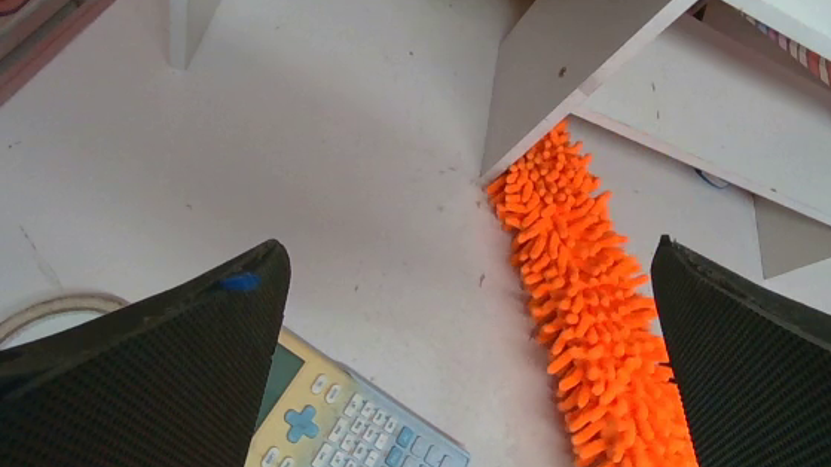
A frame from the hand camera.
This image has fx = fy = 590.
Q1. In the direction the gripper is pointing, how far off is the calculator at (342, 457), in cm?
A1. 1.1 centimeters

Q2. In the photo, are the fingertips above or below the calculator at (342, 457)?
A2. above

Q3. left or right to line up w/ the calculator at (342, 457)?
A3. left

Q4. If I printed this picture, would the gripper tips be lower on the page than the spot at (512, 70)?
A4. yes

